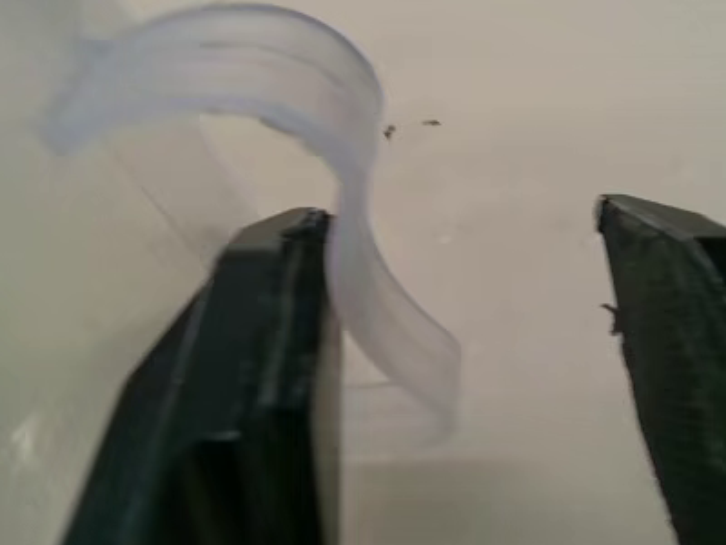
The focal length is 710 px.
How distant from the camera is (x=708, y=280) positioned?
0.069 meters

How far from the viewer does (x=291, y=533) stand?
66mm

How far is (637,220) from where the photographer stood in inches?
3.46

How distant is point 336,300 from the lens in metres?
0.082
